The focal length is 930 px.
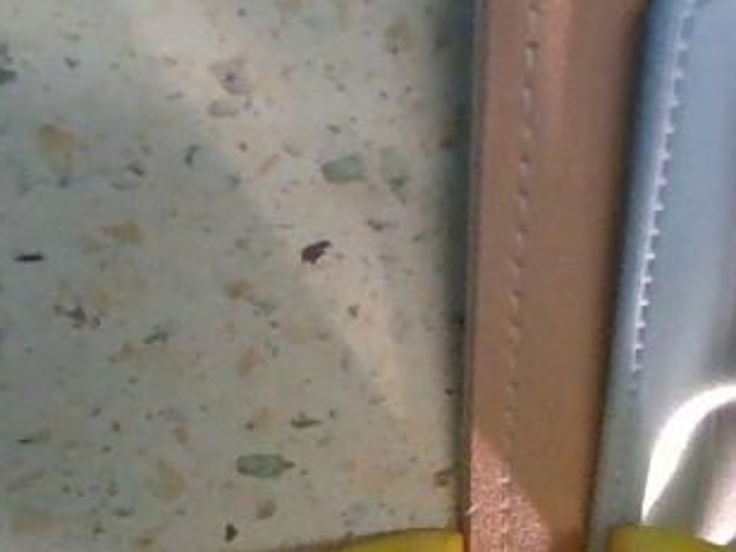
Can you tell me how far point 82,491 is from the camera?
8.2 centimetres

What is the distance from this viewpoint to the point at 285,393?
81mm

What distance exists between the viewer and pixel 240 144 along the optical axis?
0.236ft

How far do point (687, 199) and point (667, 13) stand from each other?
0.60 inches

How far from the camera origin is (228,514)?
8.5 centimetres

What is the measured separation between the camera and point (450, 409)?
8.4 centimetres

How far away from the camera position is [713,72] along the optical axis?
0.07 metres

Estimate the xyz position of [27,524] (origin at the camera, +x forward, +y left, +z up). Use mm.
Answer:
(82, 27, -20)

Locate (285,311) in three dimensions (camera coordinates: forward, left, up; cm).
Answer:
(7.8, 0.6, -0.3)

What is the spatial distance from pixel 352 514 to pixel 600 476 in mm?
23

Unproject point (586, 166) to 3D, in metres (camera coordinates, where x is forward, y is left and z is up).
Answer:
(0.071, -0.017, 0.009)

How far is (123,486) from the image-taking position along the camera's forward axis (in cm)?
8.2

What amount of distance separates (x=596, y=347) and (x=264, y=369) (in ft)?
0.09

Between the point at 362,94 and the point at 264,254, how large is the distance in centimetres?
1.5

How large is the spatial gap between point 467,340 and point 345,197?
0.02 metres

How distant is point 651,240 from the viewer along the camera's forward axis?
7.3 centimetres

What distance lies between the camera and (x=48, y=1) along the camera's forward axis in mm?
66

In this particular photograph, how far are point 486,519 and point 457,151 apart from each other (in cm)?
3.4
